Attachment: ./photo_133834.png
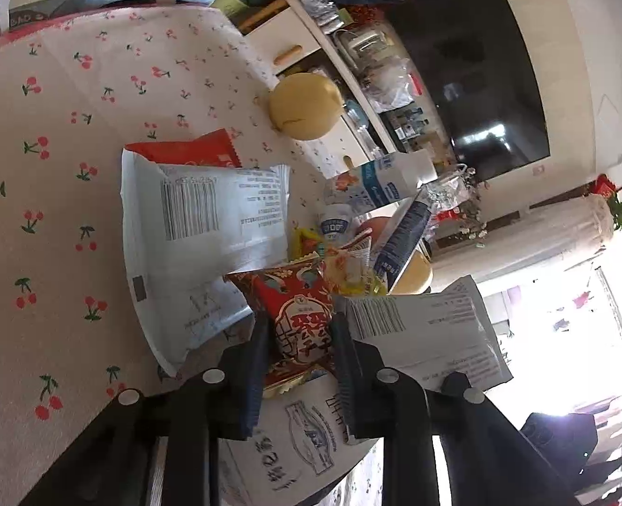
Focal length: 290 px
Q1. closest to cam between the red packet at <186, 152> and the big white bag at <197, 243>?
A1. The big white bag.

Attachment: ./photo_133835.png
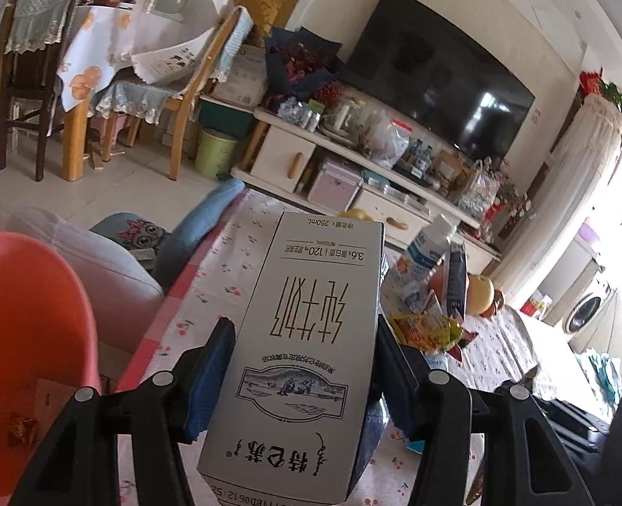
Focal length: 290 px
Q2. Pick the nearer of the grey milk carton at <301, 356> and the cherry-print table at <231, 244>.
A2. The grey milk carton.

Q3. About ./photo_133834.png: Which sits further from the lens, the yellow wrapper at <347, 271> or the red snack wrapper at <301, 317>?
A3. The yellow wrapper.

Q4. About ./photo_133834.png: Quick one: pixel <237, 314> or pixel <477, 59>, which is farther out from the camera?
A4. Pixel <477, 59>.

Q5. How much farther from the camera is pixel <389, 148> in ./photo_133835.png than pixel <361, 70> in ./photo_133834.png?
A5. 22 centimetres.

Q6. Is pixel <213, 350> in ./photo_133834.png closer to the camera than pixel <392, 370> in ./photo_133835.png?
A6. No.

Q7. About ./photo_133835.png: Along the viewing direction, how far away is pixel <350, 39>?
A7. 126 centimetres.

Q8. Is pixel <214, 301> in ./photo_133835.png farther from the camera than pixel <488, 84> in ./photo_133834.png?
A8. No.

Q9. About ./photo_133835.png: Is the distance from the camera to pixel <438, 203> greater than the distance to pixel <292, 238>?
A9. Yes.

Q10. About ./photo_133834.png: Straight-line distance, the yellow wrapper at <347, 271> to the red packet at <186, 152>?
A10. 13 centimetres.

